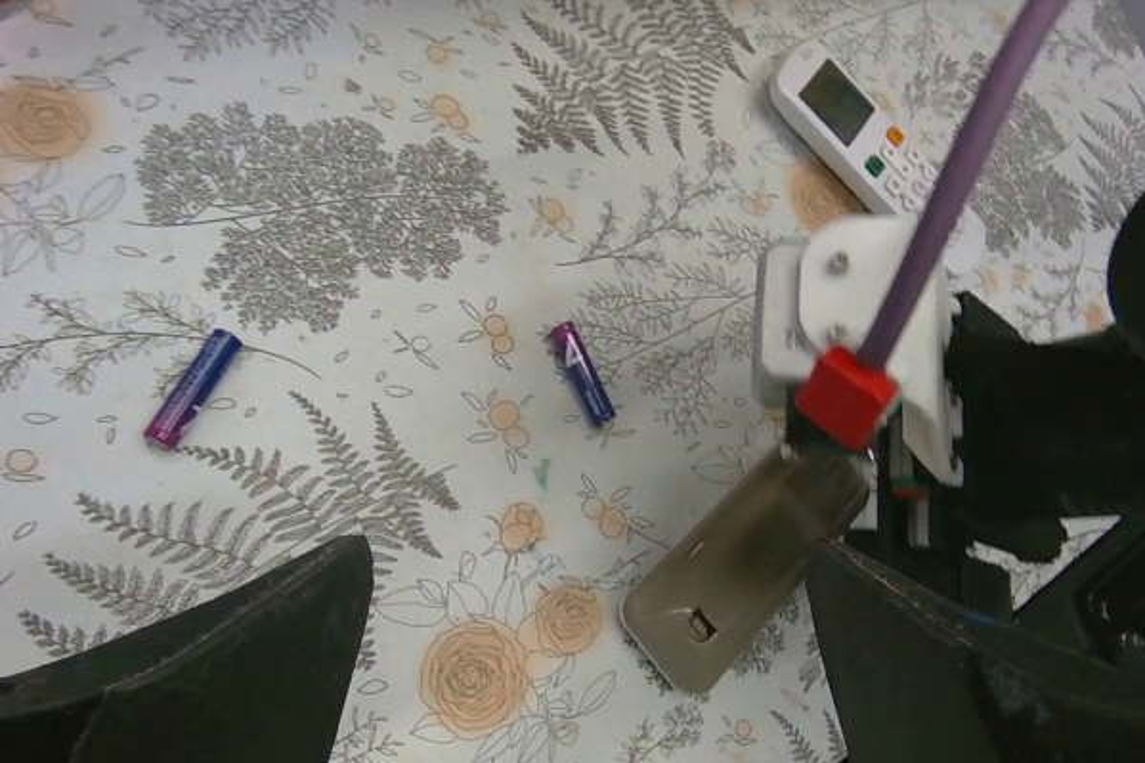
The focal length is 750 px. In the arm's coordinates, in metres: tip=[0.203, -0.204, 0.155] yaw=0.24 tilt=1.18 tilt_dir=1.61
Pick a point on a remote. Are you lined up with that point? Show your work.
Remote: at (872, 153)
Going straight down, the gripper lands at: (431, 601)
Offset right in the image: about 0.201 m
Offset up in the image: about 0.227 m
Image right, in the arm's axes = (cos(yaw), sin(yaw)) = (cos(0.24), sin(0.24)) = (0.971, 0.238)
Image up, in the arm's axes = (-sin(yaw), cos(yaw)) = (-0.238, 0.971)
Move = offset right * image right + offset up * image up = 0.201 * (0.971, 0.238) + 0.227 * (-0.238, 0.971) = (0.141, 0.268) m
New position = tip + move = (0.203, -0.204) + (0.141, 0.268) = (0.344, 0.064) m
Length of the move = sqrt(0.141^2 + 0.268^2) = 0.303 m
Lined up (within 0.02 m)? 0.303 >= 0.02, so no
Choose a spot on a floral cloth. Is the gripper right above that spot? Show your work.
Floral cloth: at (385, 190)
Going straight down, the gripper lands at: (431, 601)
Offset right in the image: about -0.029 m
Offset up in the image: about 0.156 m
Image right, in the arm's axes = (cos(yaw), sin(yaw)) = (cos(0.24), sin(0.24)) = (0.971, 0.238)
Image up, in the arm's axes = (-sin(yaw), cos(yaw)) = (-0.238, 0.971)
Move = offset right * image right + offset up * image up = -0.029 * (0.971, 0.238) + 0.156 * (-0.238, 0.971) = (-0.065, 0.145) m
New position = tip + move = (0.203, -0.204) + (-0.065, 0.145) = (0.138, -0.059) m
Length of the move = sqrt((-0.065)^2 + 0.145^2) = 0.159 m
Lined up (within 0.02 m)? 0.159 >= 0.02, so no
